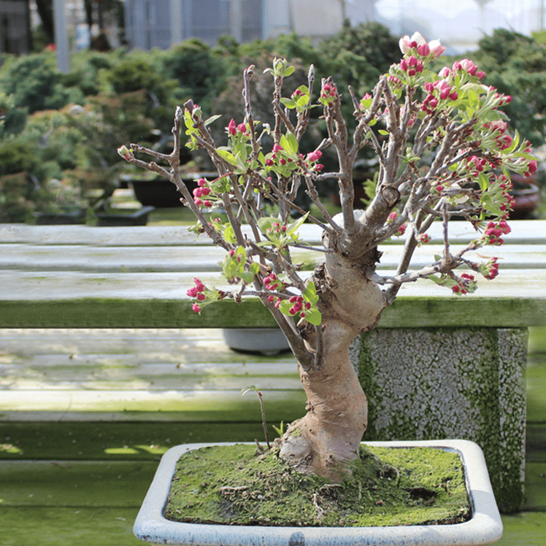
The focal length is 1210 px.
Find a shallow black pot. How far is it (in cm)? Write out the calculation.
Location: (160, 192)
Endpoints: (133, 191), (193, 190)
Size in pixels = √((193 - 133)² + (191 - 190)²) = 60 px
Actual size ≈ 14.4 cm
Depth = focal length × actual size / size in pixels = 1210 × 14.4 / 60 = 290.4 cm
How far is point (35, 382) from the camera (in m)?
1.669
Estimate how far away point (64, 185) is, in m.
2.622
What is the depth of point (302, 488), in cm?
107.6
